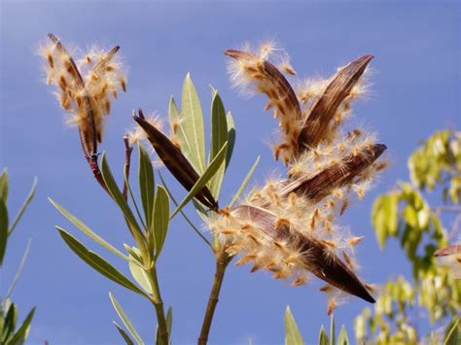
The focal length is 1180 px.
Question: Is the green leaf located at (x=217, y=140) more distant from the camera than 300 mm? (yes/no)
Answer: Yes

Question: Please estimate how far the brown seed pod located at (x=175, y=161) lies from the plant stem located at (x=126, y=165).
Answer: Approximately 34 mm

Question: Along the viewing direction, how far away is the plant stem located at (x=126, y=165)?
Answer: Approximately 739 mm

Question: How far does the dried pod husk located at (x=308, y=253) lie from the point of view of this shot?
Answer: Approximately 706 mm

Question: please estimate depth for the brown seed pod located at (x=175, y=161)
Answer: Approximately 725 mm

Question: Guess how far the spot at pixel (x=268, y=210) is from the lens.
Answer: Approximately 719 mm

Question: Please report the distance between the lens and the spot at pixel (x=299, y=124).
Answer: Approximately 757 mm

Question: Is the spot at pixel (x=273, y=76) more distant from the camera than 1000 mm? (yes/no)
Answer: No

